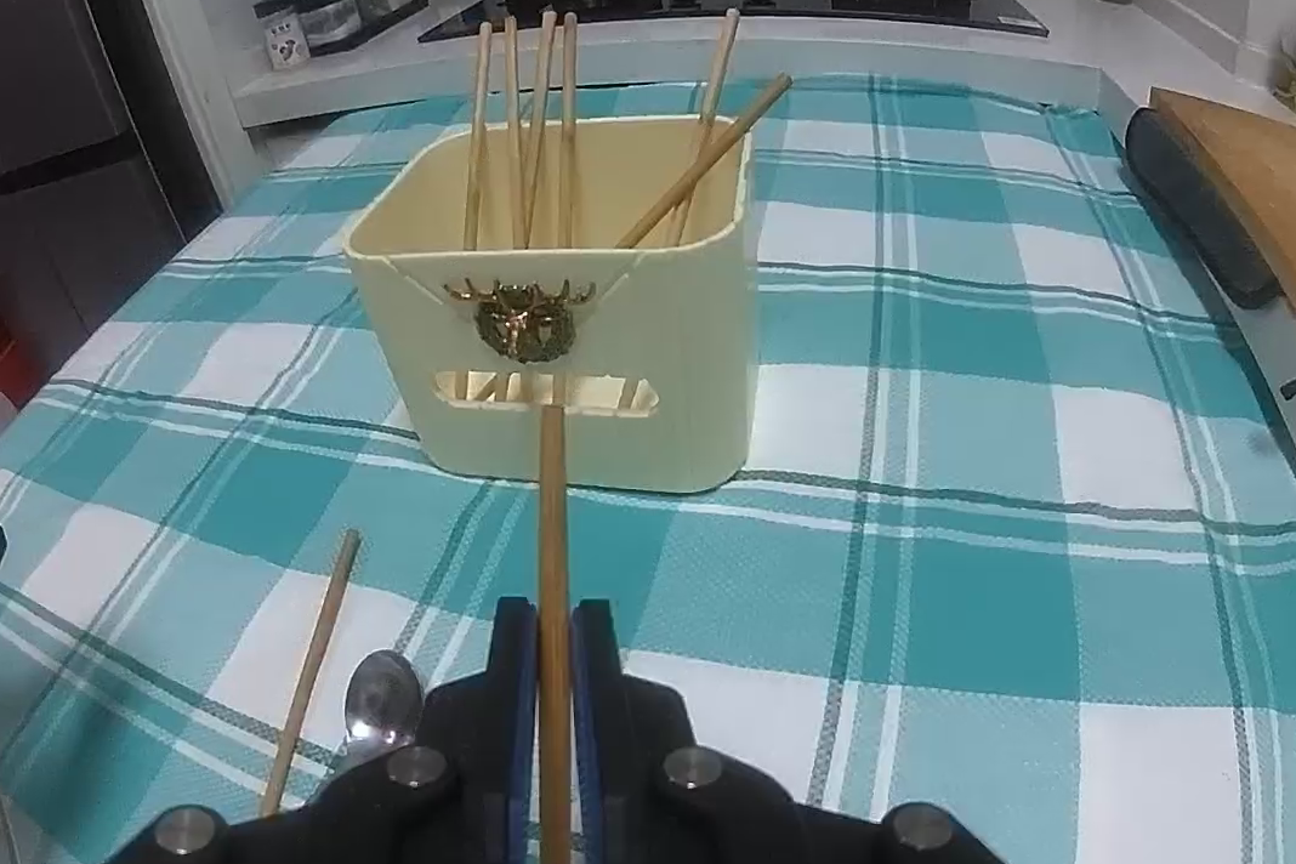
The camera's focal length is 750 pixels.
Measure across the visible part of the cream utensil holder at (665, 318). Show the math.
Real span: about 15.4 cm
Opposite edges: (367, 315), (753, 302)
Span in pixels = sqrt((753 - 367)^2 + (315 - 302)^2) = 386 px
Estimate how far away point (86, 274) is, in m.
1.168
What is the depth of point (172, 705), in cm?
28.4
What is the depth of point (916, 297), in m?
0.390
